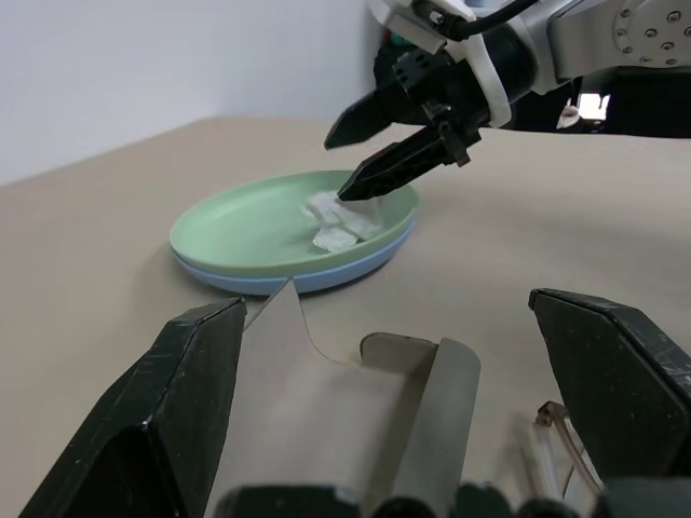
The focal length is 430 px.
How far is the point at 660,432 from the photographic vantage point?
0.06m

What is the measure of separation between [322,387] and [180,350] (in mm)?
148

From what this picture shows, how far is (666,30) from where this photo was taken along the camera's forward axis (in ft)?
0.72

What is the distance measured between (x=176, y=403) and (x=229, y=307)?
0.104 ft

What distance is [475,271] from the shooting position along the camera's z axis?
28.5cm

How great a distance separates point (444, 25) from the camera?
222mm

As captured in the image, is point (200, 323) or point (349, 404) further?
point (349, 404)

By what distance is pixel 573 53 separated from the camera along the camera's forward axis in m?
0.25

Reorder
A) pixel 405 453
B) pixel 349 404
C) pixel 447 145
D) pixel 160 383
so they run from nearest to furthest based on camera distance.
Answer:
pixel 160 383, pixel 405 453, pixel 349 404, pixel 447 145

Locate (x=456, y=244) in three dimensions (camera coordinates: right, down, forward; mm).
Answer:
(82, -13, 317)

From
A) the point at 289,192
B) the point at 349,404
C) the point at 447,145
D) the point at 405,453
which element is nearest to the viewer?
the point at 405,453

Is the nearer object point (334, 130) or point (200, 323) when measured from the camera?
point (200, 323)

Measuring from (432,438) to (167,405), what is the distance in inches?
4.53

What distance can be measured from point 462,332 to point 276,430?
4.42 inches

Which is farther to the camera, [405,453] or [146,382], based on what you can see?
[405,453]

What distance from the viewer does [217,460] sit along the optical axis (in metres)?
0.08

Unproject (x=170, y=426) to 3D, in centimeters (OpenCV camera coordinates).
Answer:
(-2.5, 2.4, 6.1)

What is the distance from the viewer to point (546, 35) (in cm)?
24.8

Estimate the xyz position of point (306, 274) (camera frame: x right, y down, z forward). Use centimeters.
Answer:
(-2.5, 0.8, 26.3)

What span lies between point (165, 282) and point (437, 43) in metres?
0.24

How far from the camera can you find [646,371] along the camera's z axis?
6.4 centimetres

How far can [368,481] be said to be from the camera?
165mm

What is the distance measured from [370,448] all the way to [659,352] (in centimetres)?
13.4
